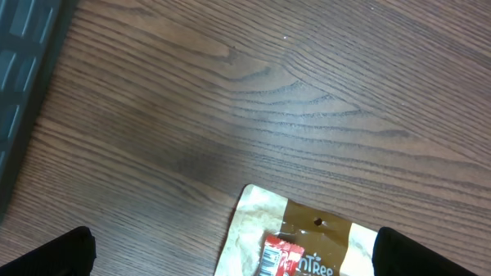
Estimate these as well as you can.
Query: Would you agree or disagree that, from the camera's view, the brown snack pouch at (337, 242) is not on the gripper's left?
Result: Agree.
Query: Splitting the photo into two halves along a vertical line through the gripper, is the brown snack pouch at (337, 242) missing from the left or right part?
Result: Left.
